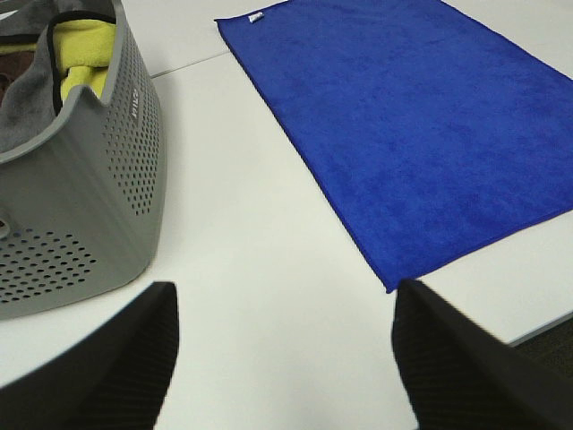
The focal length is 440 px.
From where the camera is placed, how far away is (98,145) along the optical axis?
36.6 cm

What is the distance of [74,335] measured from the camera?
16.53 inches

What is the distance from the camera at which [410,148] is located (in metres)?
0.510

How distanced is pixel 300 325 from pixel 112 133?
240 millimetres

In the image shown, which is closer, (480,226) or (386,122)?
(480,226)

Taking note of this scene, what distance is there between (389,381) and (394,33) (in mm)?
516

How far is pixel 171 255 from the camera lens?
0.464 m

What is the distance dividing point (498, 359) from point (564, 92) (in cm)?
56.0

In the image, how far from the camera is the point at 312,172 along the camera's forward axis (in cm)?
51.1

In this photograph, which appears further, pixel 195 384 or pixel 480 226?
pixel 480 226

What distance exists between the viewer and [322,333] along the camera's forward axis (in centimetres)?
38.2

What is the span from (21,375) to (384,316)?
329 mm

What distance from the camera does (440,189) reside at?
463mm

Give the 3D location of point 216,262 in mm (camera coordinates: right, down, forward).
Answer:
(-70, 68, 450)

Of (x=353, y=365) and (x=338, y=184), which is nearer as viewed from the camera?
(x=353, y=365)

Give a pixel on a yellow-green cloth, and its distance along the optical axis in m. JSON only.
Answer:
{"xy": [82, 55], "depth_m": 0.502}

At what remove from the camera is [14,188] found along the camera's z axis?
0.319 meters

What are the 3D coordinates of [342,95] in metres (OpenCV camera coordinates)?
(0.077, -0.135, 0.594)
